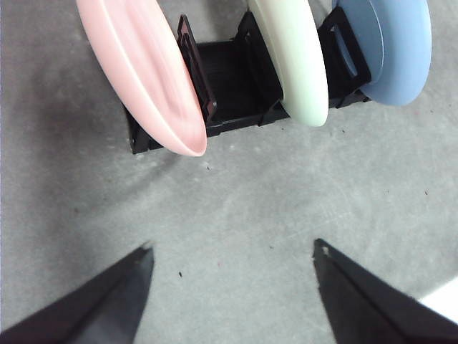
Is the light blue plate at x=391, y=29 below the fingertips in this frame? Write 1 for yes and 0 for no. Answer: 0
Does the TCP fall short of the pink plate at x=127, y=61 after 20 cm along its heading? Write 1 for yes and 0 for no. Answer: 0
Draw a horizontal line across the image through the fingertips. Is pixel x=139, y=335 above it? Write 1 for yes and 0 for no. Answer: 0
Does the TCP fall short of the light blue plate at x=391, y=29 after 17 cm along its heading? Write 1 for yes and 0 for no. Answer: 1
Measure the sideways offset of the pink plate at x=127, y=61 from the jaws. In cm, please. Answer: left 6.8
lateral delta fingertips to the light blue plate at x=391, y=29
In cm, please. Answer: right 16.7
